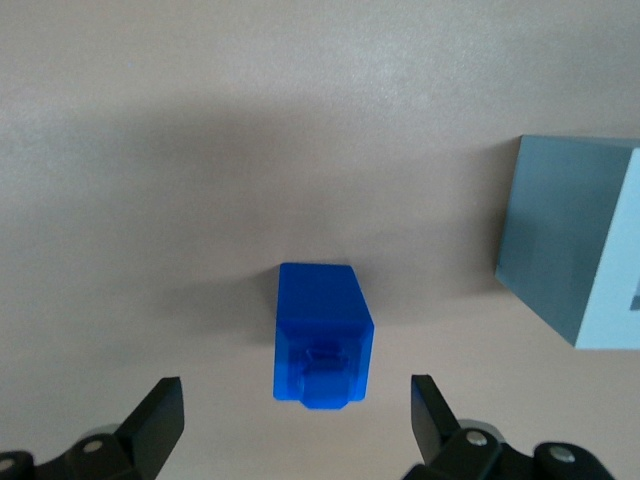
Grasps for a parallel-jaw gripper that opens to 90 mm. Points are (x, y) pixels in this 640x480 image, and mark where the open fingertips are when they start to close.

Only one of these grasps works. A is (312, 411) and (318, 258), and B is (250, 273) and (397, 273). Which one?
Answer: A

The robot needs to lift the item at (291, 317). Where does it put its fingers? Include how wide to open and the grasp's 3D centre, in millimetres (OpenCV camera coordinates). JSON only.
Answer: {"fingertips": [[252, 343], [390, 342]], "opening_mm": 67, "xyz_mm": [-1, 50, 187]}

